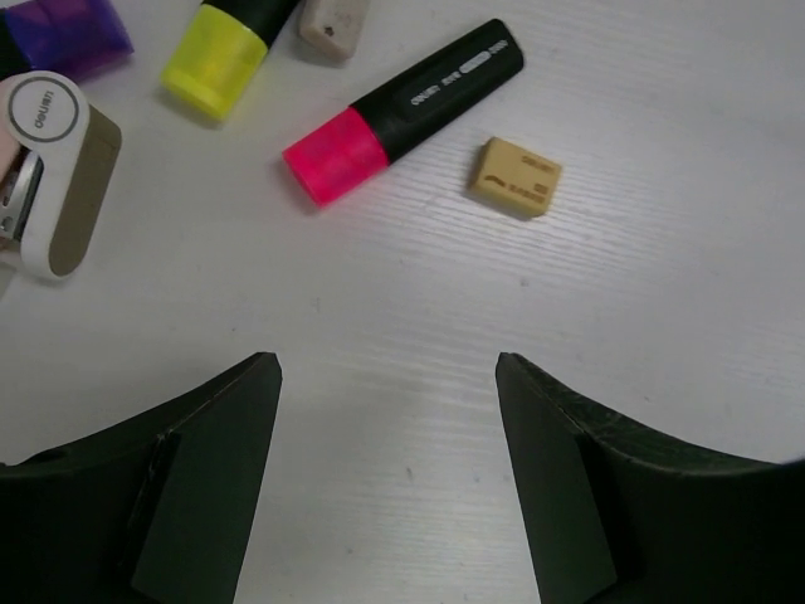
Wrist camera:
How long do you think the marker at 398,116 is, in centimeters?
about 10.4 centimeters
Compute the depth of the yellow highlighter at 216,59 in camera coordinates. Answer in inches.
about 6.9 inches
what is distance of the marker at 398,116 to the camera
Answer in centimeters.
about 18.6 centimeters
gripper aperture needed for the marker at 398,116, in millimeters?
about 26 millimeters
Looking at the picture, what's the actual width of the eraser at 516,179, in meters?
about 0.024 meters
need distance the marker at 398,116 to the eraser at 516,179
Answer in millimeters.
about 53 millimeters
